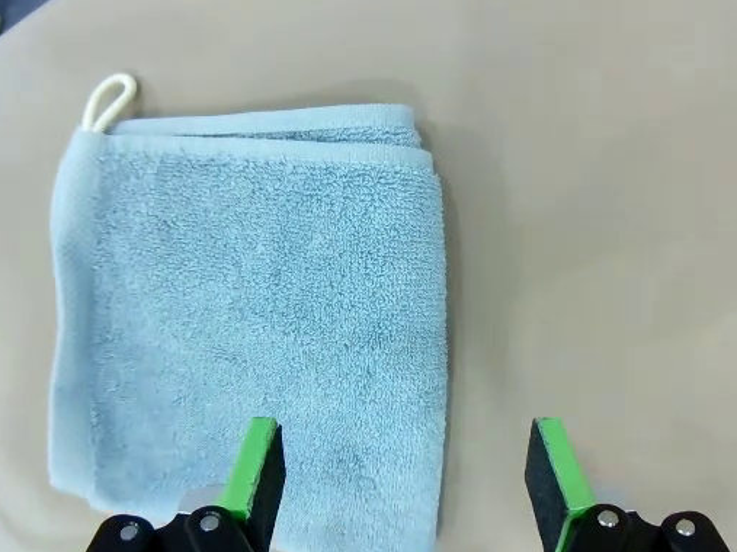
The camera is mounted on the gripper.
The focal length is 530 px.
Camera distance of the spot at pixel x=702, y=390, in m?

0.168 meters

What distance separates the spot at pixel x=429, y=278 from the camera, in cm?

17.5 centimeters

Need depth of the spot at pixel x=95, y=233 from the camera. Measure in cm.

21.4 centimeters

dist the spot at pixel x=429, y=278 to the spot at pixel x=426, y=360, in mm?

29 millimeters

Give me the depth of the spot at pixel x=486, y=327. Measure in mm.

186 millimeters

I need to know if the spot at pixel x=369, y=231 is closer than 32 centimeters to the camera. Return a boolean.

true

